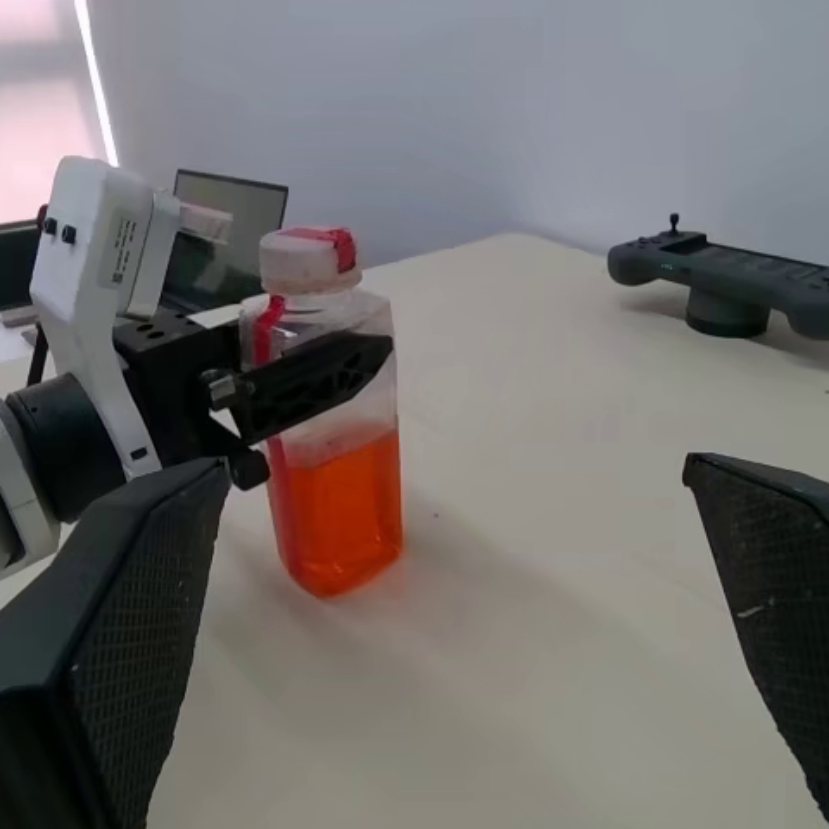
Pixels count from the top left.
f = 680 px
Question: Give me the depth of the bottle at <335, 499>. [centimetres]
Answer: 30.1

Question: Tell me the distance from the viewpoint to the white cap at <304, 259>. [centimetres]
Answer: 26.3

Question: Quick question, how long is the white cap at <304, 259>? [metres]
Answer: 0.039

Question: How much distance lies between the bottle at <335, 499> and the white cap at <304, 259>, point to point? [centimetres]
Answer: 10.5

